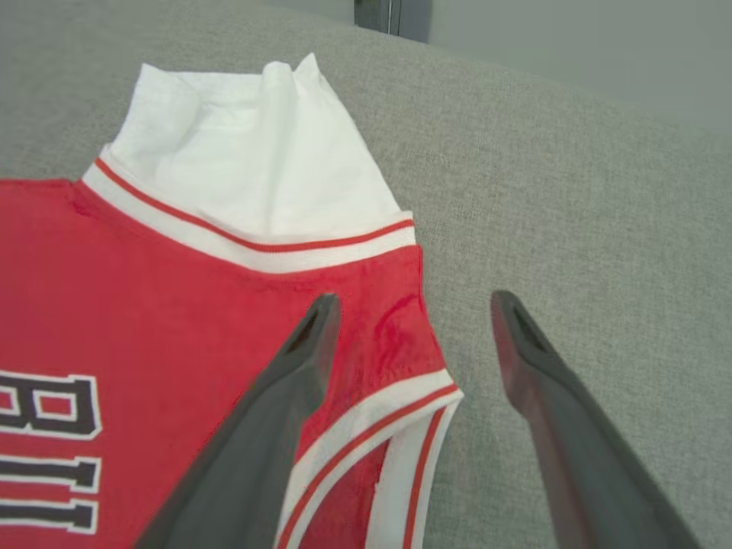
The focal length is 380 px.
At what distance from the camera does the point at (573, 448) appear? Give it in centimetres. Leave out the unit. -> 6.1
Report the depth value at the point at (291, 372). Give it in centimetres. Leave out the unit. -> 8.0
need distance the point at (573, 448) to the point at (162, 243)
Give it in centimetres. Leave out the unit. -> 17.5
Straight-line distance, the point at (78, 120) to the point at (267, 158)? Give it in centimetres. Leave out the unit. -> 10.7
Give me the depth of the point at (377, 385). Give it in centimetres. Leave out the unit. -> 15.4
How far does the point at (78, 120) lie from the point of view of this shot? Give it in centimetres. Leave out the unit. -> 20.5
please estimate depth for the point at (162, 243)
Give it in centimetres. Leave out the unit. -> 17.4
